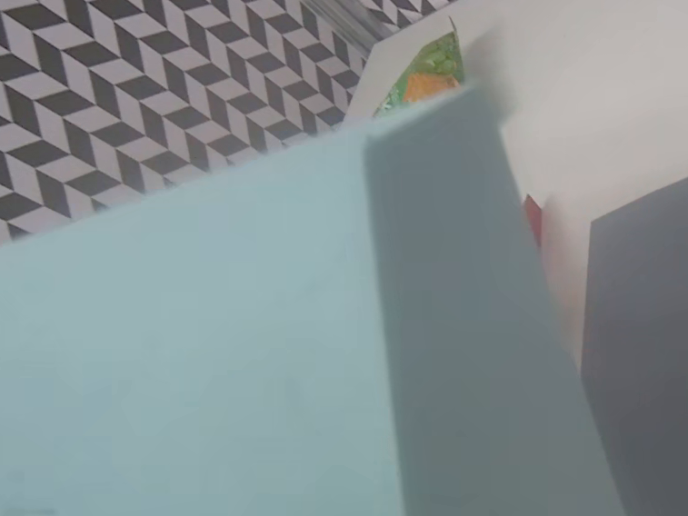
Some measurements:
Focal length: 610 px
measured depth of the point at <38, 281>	9.7 centimetres
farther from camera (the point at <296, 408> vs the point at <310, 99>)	The point at <310, 99>
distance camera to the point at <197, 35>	75.7 centimetres
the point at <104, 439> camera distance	10.1 centimetres
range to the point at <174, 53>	74.5 centimetres
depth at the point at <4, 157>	67.5 centimetres
